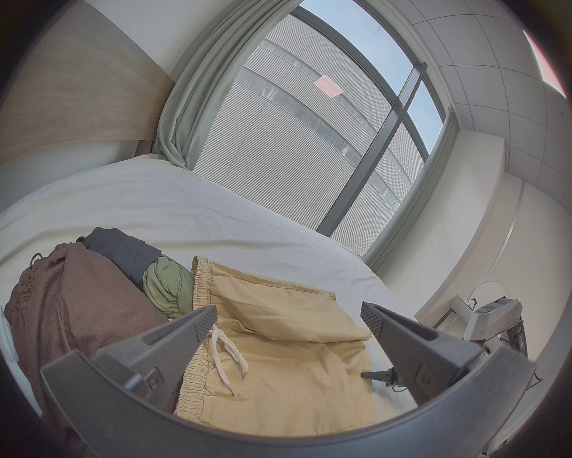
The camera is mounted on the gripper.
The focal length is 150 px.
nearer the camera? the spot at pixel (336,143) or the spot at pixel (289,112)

the spot at pixel (289,112)

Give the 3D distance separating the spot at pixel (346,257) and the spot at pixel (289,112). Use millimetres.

1212mm

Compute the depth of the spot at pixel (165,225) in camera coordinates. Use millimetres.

357mm

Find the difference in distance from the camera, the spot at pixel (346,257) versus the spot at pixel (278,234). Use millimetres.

377mm

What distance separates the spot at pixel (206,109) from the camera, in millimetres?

719mm

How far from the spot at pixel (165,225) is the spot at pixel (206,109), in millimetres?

807mm

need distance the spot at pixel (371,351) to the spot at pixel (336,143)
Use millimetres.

1449mm

